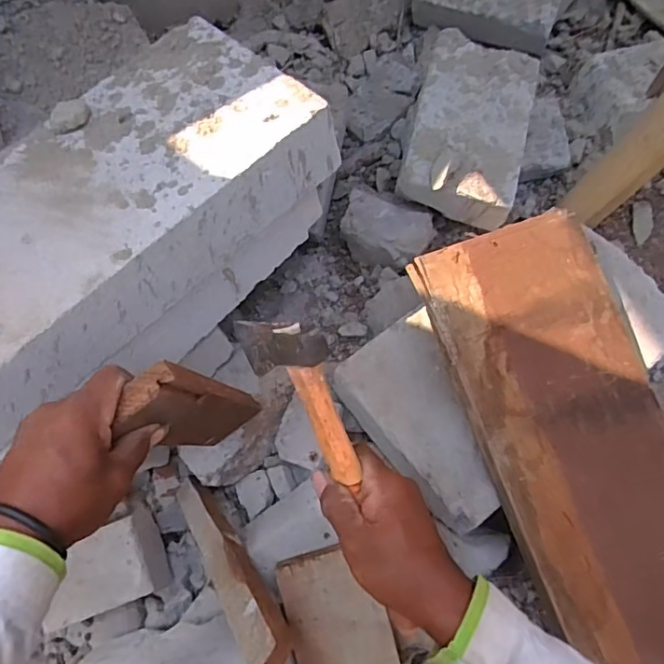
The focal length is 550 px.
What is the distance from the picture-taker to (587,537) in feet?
1.626

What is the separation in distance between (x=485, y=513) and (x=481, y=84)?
47.6cm

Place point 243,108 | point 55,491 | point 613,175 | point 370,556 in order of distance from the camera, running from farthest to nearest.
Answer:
point 613,175, point 243,108, point 370,556, point 55,491

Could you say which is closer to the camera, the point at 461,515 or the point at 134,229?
the point at 134,229

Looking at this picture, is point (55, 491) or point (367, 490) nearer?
point (55, 491)

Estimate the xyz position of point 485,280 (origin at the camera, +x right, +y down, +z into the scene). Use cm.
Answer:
(14.5, -4.9, 51.7)

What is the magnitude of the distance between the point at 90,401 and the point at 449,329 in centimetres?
30.4

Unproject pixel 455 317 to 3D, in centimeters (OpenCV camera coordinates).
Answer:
(11.3, -1.3, 49.9)

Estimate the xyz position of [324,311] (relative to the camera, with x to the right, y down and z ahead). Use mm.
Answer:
(-10, -25, 693)

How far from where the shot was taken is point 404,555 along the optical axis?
366mm

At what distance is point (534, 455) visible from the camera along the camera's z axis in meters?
0.498

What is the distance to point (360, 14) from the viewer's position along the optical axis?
2.771 ft

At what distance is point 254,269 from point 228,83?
0.560ft

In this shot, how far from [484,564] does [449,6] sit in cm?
74.6

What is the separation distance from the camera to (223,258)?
485 millimetres

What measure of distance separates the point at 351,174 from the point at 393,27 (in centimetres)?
28.4

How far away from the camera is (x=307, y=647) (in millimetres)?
495

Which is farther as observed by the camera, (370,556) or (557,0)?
(557,0)

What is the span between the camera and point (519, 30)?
0.784m

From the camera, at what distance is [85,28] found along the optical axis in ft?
2.272

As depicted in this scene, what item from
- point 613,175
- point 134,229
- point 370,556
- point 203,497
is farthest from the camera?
point 613,175

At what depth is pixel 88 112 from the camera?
0.491 metres

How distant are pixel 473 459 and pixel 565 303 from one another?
0.580 feet
